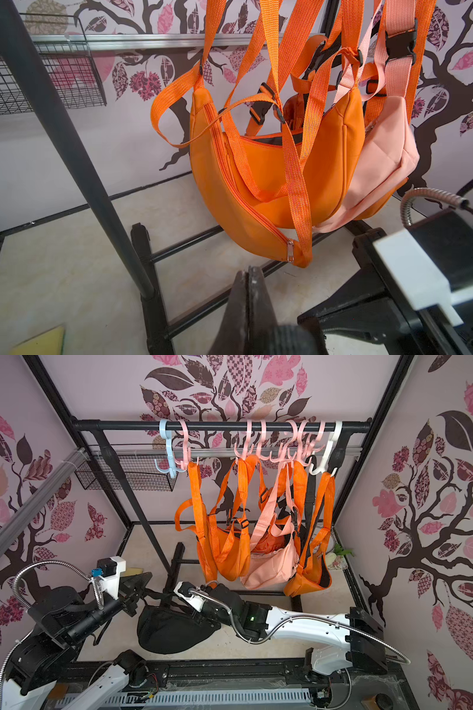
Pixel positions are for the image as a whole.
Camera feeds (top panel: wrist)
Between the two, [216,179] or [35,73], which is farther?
[216,179]

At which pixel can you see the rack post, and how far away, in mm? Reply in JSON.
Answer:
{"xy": [82, 154], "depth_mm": 218}

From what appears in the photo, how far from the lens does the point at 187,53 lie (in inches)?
23.77

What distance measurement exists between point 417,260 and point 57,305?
612 millimetres

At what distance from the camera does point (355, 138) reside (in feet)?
0.93

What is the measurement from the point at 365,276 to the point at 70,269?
612 mm

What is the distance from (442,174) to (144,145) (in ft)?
3.33

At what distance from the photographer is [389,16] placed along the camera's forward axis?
30.5 centimetres

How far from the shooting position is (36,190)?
1.877 ft

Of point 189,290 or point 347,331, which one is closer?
point 347,331

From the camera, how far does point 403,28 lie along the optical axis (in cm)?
30.0

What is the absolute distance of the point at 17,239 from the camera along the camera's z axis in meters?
0.55

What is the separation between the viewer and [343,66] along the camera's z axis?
0.27 metres

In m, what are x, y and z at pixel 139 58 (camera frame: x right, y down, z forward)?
(-0.265, -0.305, 0.547)

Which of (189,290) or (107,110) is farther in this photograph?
(107,110)

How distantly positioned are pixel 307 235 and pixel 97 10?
0.62 metres

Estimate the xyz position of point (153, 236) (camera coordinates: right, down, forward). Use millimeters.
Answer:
(-228, 151, 567)

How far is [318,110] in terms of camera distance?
0.924 feet
